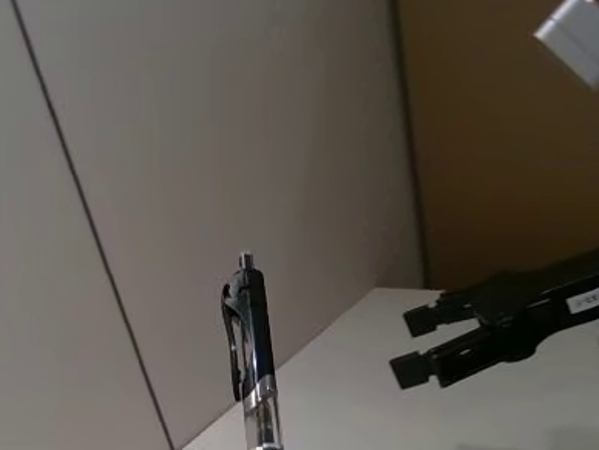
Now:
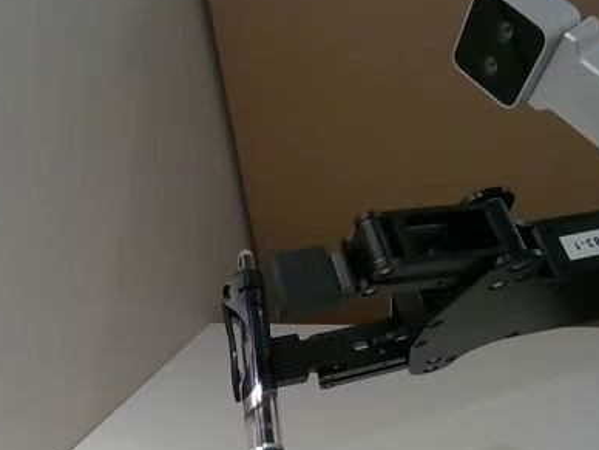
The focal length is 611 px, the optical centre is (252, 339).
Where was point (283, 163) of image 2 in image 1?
[453, 132]
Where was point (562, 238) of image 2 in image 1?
moved
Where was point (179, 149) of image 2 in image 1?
[353, 120]
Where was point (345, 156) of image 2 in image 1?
[519, 125]
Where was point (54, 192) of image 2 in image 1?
[245, 160]
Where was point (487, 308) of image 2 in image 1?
moved
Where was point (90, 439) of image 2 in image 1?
hidden
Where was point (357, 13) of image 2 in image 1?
out of view
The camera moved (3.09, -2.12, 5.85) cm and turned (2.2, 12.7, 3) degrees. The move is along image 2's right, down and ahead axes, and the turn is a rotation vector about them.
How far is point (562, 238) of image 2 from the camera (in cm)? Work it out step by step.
Match in image 1: it moved, so can't triangulate
Depth by eye ≈ 20.0 cm
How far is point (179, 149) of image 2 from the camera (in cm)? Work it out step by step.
Match in image 1: (353, 120)
Lens distortion: small
Corrected for the turn = (353, 120) rotated by (-2.2, -12.7, -3) degrees = (206, 147)
Shift in x = 206 − 179 = 27 px
Pixels from centre = 206 − 252 = -46 px
Depth = (focal length × move right − pixels from centre × move ahead) ÷ shift = (611 × 3.09 − (-46) × 5.85) ÷ 27 = (1887.99 − (-269.1)) ÷ 27 = 2157.09 ÷ 27 = 79.9 cm
